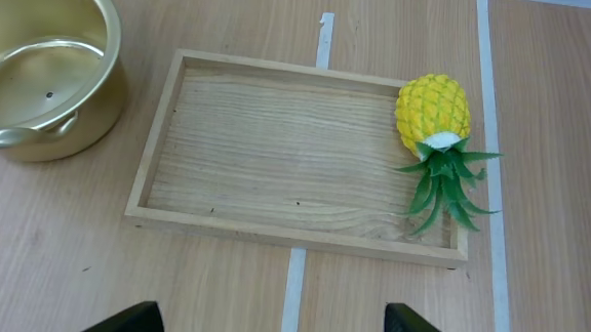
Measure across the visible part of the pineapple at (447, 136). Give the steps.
True span ≈ 11.2 cm
Edges: (443, 75), (453, 217)
Span in the image = √((453 - 443)² + (217 - 75)²) = 142 px
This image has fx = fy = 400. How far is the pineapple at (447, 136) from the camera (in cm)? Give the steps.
Distance from the camera = focal length · true span / span in the image = 400 · 11.2 / 142 = 31.5 cm
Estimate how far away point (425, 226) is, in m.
0.315
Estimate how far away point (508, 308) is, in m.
0.316
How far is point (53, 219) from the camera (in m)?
0.315
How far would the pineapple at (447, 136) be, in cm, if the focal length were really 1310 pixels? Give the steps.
Distance from the camera = focal length · true span / span in the image = 1310 · 11.2 / 142 = 103.3 cm
